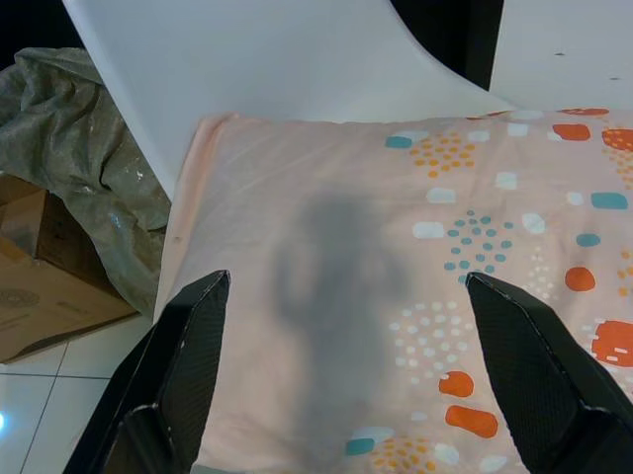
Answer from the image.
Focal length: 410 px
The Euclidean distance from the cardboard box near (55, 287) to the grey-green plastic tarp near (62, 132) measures 42 centimeters.
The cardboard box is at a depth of 84 centimeters.
